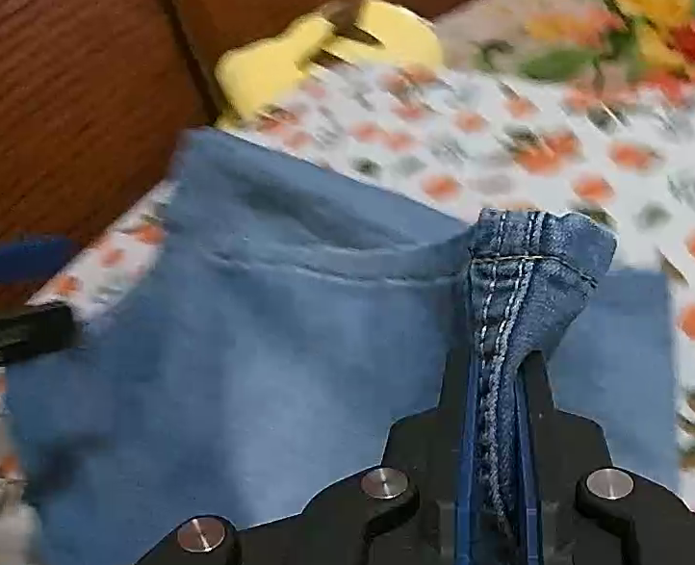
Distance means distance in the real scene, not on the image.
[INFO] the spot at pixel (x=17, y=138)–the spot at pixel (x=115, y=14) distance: 24.0 centimetres
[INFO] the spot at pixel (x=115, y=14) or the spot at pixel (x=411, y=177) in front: The spot at pixel (x=411, y=177)
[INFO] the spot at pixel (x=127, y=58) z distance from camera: 87.3 centimetres
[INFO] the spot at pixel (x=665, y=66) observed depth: 85.4 centimetres
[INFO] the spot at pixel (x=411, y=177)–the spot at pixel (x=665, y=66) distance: 74.4 centimetres
